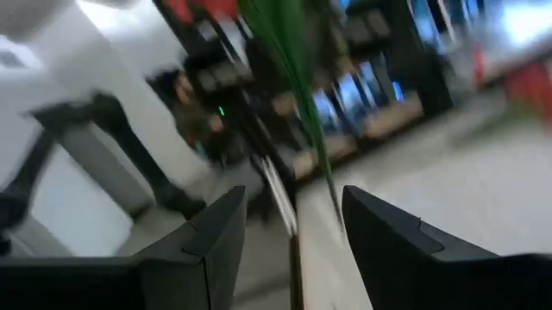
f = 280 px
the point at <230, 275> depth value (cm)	7.9
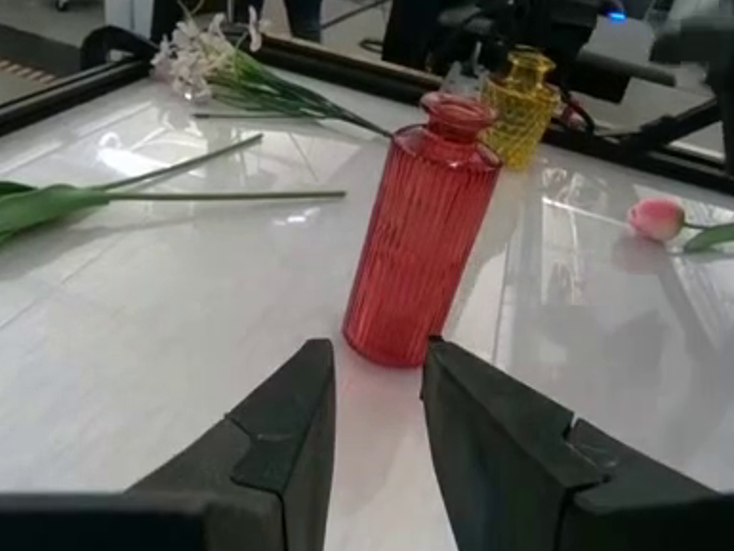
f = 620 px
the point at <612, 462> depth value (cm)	6.6
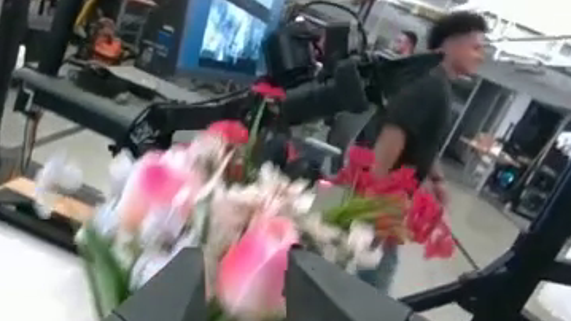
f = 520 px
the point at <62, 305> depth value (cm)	61.1
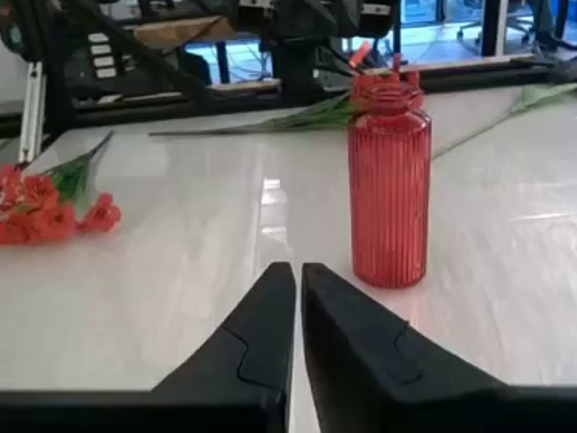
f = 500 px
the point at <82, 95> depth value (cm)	76.2
